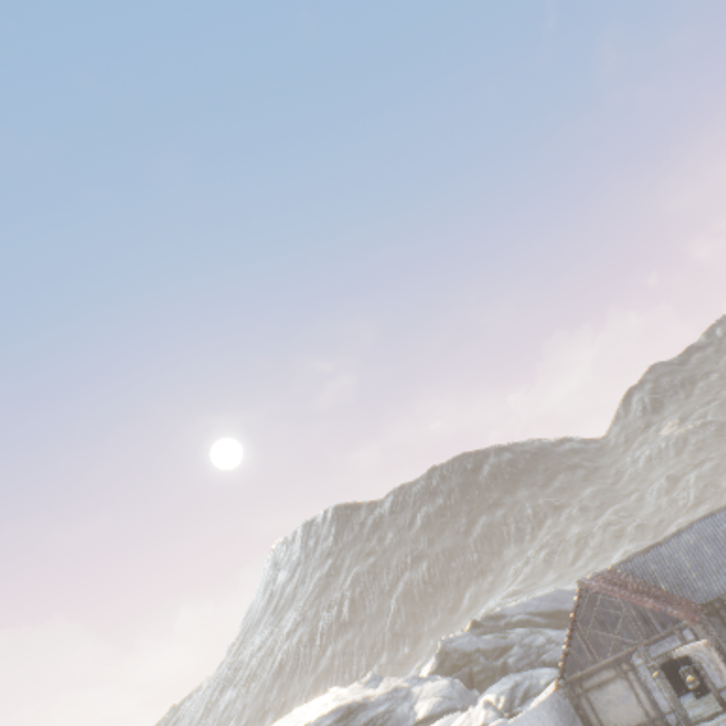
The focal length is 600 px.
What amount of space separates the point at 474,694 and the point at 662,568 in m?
15.2

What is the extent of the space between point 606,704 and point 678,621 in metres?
4.35

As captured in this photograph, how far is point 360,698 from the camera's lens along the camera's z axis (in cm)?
3611

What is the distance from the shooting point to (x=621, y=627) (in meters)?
23.1

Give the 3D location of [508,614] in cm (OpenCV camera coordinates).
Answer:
(1097, 1864, 4406)

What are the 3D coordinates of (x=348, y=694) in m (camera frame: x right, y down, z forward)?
(-0.70, 20.60, 37.37)

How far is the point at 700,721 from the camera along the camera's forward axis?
70.1 ft

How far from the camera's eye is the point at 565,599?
4409 centimetres

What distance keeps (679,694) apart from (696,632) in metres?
6.74

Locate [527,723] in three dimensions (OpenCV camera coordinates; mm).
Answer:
(6021, 13011, 21428)

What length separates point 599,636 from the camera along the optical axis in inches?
924

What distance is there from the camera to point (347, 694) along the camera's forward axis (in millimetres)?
37438

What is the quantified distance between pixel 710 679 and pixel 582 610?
4.86m

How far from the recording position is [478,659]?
133 feet

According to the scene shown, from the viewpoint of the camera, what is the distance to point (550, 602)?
44.1m

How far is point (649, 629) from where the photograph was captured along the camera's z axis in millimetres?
22647
